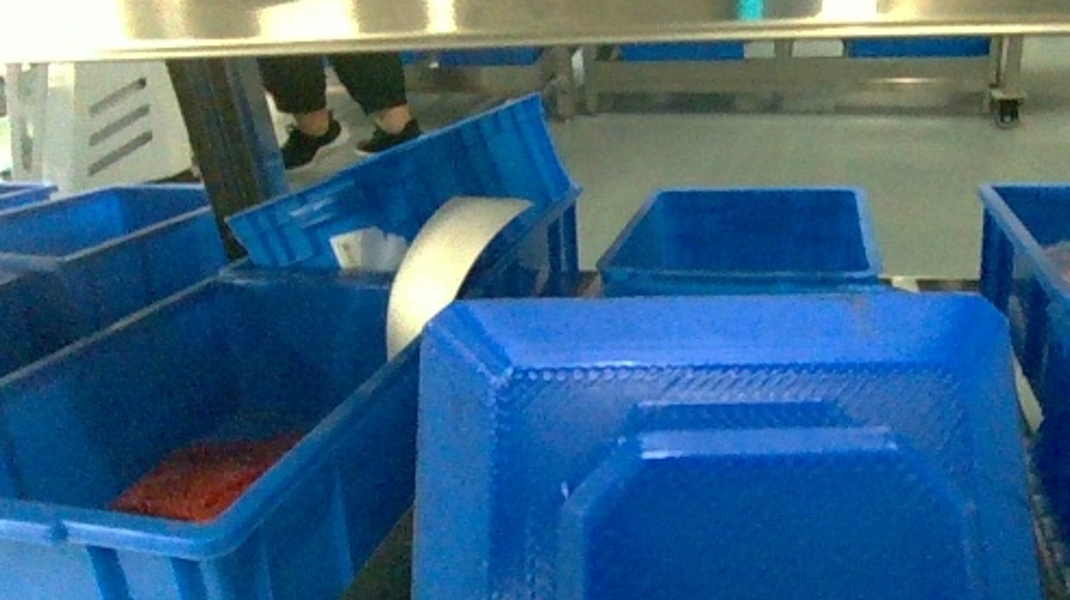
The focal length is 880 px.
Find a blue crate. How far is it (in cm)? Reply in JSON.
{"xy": [712, 522], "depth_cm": 6.1}
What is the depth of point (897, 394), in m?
0.063
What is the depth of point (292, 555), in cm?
63.1
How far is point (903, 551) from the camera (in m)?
0.062
